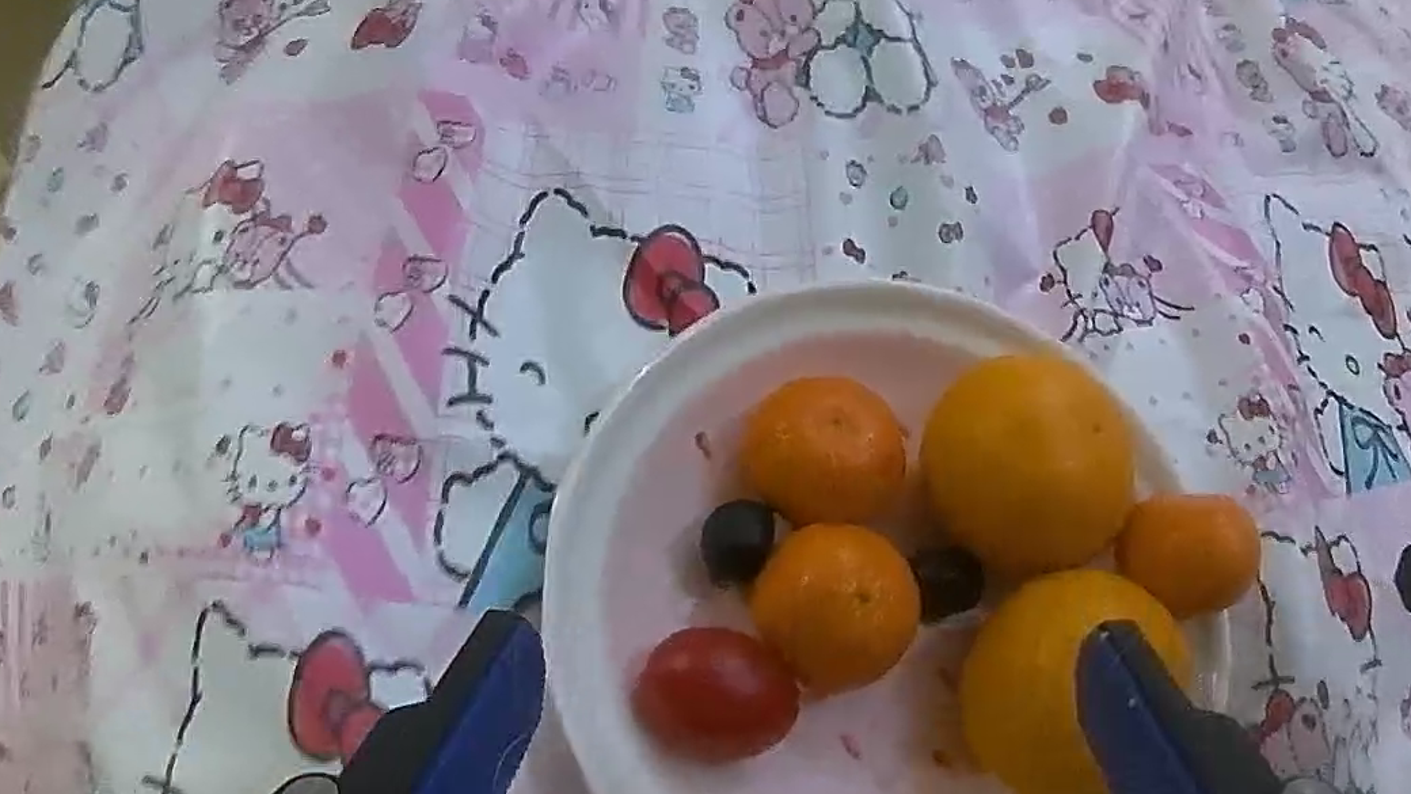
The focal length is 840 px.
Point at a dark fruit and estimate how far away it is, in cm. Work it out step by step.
Position in the image: (737, 539)
Edge pixels: (737, 500), (737, 585)
Size in pixels = 585 - 500 = 85 px
Physical size ≈ 2.3 cm
Depth = focal length * physical size / size in pixels = 840 * 2.3 / 85 = 22.7 cm
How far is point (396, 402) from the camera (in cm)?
21.0
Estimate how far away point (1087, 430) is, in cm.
21.7
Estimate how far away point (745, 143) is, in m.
0.291
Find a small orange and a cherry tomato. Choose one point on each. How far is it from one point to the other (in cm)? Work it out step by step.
Small orange: pixel (836, 600), depth ≈ 19.9 cm
Cherry tomato: pixel (715, 691), depth ≈ 18.9 cm
Gap in the image plane ≈ 3.5 cm
Depth gap = 19.9 - 18.9 = 1.0 cm
Distance = sqrt(gap in the image plane^2 + depth gap^2) = sqrt(3.5^2 + 1.0^2) = 3.6 cm
